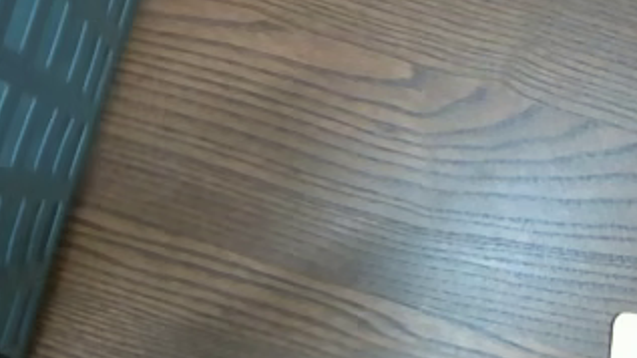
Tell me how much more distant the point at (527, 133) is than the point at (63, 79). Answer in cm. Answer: 6.4 centimeters.
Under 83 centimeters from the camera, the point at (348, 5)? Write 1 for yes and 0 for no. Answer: 1
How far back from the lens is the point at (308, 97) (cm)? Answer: 34.9 centimeters.
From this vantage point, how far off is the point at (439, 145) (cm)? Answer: 34.4 centimeters.
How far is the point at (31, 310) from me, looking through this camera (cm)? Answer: 32.1 centimeters.
